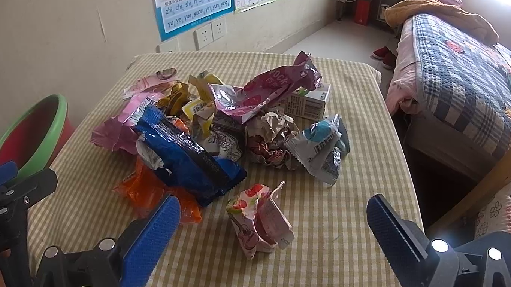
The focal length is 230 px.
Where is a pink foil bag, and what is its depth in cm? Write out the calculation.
Position in the image: (272, 86)
Endpoints: (216, 107), (318, 71)
Size in pixels = √((318 - 216)² + (107 - 71)²) = 108 px
Real size ≈ 12.3 cm
Depth = focal length · real size / size in pixels = 230 · 12.3 / 108 = 26.2 cm
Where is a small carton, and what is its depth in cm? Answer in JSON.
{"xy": [305, 104], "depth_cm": 31.6}
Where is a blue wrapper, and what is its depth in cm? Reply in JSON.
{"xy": [189, 167], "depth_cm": 17.5}
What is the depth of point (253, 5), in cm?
101.2
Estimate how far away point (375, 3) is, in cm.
193.0
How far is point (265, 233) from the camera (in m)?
0.19
